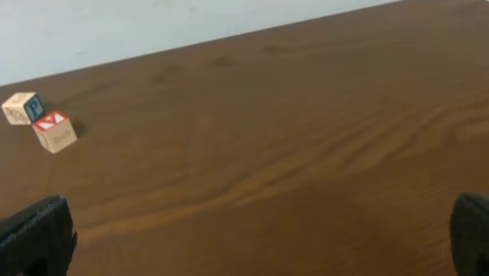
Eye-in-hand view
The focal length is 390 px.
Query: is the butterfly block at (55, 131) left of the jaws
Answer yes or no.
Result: yes
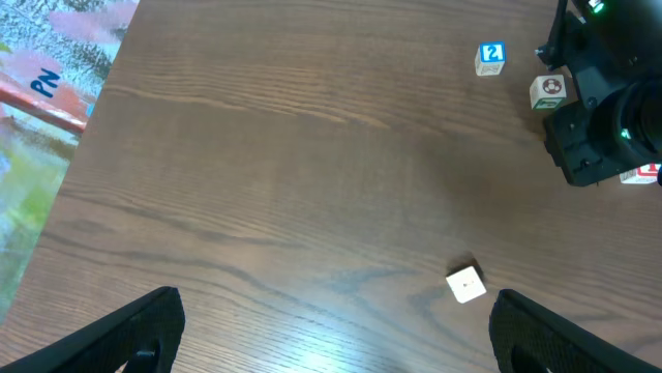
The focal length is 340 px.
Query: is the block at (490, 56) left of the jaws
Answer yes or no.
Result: no
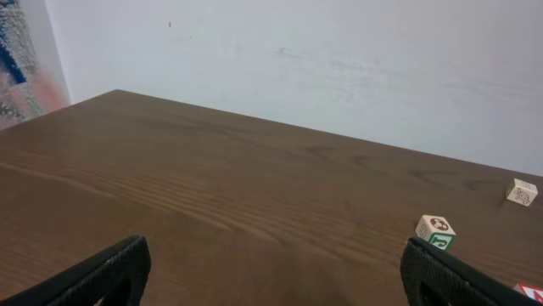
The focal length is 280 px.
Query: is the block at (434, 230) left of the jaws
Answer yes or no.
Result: no
